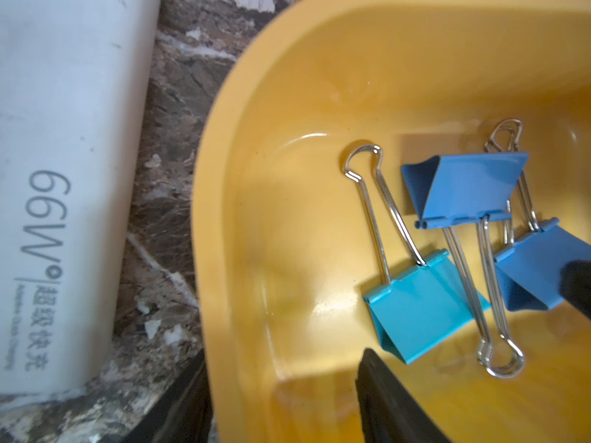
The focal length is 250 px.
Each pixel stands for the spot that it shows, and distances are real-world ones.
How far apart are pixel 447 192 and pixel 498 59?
4.9 centimetres

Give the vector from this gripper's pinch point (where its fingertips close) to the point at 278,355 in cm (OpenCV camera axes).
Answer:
(-0.6, 1.1, 2.4)

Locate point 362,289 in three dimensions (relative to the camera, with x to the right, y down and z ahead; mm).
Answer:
(34, 33, 129)

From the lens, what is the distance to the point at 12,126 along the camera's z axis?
6.8cm

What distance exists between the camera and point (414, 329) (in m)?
0.119

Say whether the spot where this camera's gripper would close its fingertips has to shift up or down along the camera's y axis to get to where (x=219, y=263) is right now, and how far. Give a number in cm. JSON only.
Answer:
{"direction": "up", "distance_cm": 4.2}

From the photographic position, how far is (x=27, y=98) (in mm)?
68

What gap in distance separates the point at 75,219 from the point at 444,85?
13.8cm

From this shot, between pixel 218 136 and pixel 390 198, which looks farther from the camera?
pixel 390 198

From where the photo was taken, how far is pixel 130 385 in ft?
0.351

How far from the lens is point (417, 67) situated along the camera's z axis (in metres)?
0.082

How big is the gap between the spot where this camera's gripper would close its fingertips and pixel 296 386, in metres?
0.039

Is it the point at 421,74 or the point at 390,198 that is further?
the point at 390,198

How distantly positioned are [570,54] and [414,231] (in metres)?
0.081

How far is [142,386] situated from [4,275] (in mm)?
68

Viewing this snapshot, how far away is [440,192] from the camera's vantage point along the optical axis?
114mm

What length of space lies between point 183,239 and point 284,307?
55 millimetres

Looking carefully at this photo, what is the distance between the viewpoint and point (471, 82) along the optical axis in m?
0.100

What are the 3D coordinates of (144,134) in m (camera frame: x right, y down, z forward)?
(-0.063, -0.034, 0.101)

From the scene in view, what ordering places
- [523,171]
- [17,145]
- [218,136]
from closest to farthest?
[218,136] < [17,145] < [523,171]

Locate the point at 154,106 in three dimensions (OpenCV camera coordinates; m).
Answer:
(-0.059, -0.045, 0.101)

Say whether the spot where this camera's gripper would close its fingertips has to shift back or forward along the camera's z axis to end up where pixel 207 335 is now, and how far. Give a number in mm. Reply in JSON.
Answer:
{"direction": "back", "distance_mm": 46}

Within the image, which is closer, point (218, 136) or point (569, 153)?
point (218, 136)

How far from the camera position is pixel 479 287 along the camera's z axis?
0.145 meters

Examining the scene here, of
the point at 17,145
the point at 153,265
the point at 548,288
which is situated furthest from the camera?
the point at 548,288

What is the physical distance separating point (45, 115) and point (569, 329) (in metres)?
0.278

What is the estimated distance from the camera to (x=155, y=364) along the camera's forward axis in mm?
109
